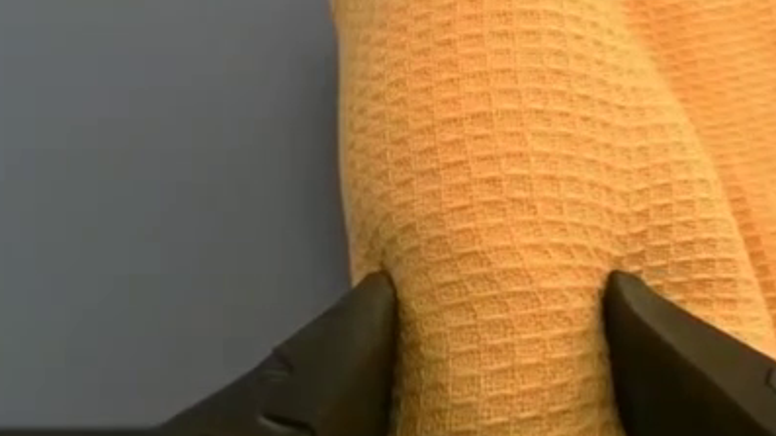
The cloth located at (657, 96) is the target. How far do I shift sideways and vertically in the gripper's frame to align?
right by 3.0 cm, then up by 3.0 cm
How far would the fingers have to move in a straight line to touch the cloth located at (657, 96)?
4.8 cm
